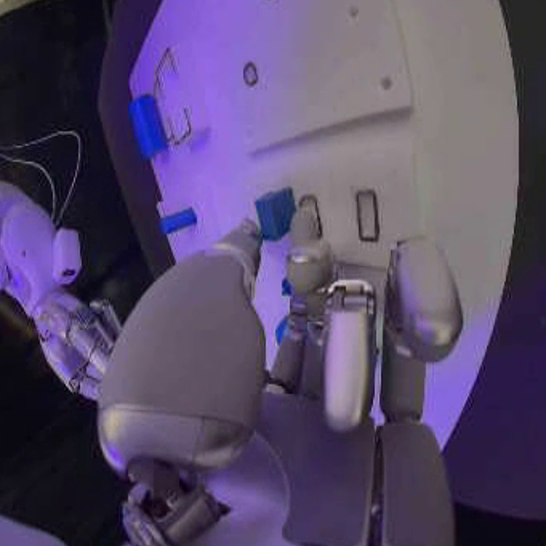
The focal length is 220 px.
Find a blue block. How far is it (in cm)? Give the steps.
Location: (148, 125)
Edge pixels: (139, 98), (156, 153)
Apparent size = √((156 - 139)² + (153 - 98)²) = 58 px
Actual size ≈ 6.0 cm
Depth = focal length · actual size / apparent size = 220 · 6.0 / 58 = 22.8 cm
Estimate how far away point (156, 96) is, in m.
0.203
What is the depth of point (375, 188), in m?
0.101
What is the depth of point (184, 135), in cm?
17.0
